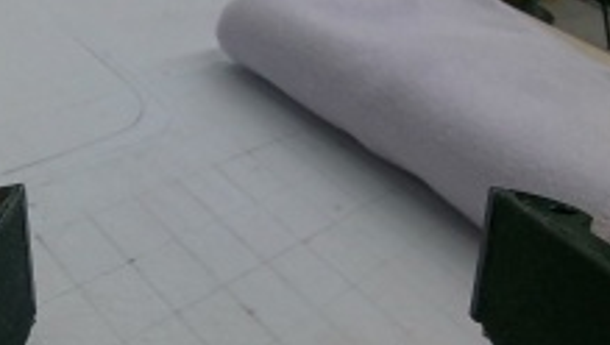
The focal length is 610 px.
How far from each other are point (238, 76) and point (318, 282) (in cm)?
13.1

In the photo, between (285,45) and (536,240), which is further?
(285,45)

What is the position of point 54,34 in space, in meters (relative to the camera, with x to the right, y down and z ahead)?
(-0.121, -0.067, 0.279)

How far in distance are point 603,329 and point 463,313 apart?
5.60 inches

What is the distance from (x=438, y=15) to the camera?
13.53 inches

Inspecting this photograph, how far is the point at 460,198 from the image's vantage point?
0.244 m

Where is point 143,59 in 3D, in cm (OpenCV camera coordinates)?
(-7.8, -5.5, 28.5)

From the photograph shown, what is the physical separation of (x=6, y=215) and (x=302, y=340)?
118 millimetres

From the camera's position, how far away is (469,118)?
24.0 centimetres

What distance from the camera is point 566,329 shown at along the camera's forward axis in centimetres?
8.5

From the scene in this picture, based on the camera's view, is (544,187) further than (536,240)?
Yes

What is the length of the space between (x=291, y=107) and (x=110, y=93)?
85mm

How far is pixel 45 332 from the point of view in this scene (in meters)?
0.155

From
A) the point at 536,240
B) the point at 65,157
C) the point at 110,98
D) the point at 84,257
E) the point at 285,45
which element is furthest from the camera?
the point at 285,45

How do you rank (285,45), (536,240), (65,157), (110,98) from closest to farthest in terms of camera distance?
(536,240), (65,157), (110,98), (285,45)

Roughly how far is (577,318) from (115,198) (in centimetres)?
15.8

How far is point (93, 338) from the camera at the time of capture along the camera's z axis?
159 millimetres

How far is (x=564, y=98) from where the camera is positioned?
28.0 cm

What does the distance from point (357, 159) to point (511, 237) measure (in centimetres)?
17.6

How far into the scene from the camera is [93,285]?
17.3cm

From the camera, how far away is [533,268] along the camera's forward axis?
92mm

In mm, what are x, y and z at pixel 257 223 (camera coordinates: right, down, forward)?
(-18, 19, 218)

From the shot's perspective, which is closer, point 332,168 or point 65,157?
point 65,157
